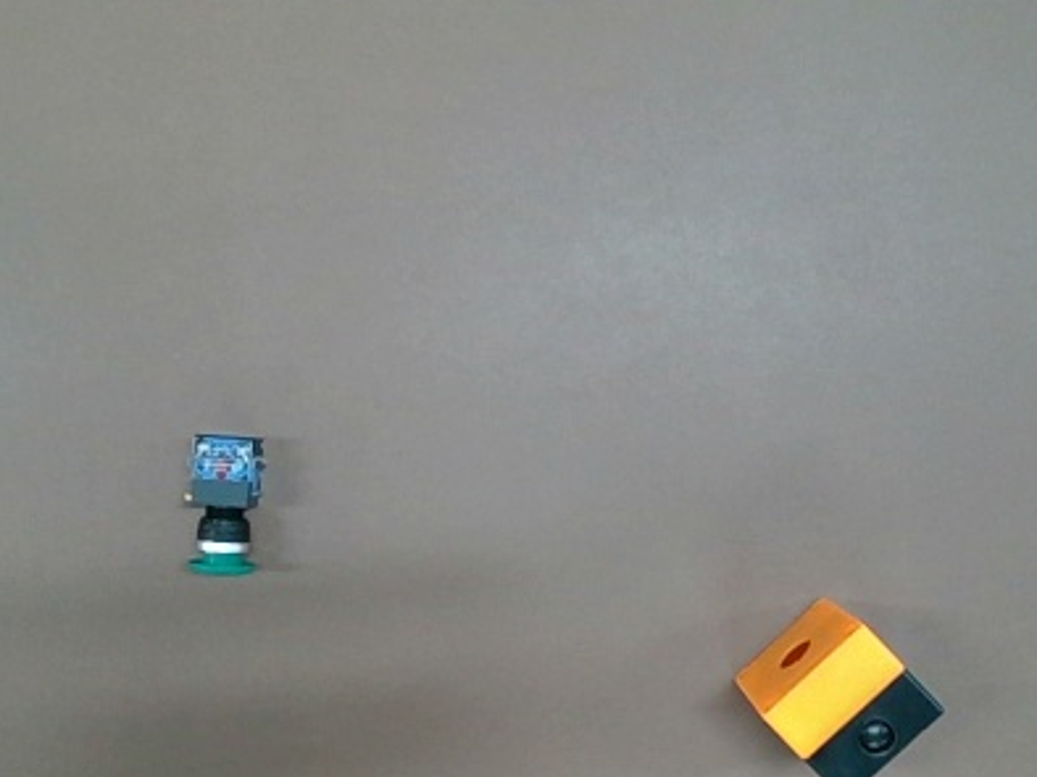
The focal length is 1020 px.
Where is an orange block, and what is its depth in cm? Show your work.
Location: (819, 675)
Edge pixels: (766, 722), (868, 630)
Apparent size = √((868 − 766)² + (722 − 630)²) = 137 px
Actual size ≈ 7.0 cm
Distance = focal length × actual size ÷ apparent size = 1020 × 7.0 ÷ 137 = 52.1 cm
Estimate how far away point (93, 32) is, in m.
0.56
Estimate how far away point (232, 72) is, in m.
0.56
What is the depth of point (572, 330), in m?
0.58
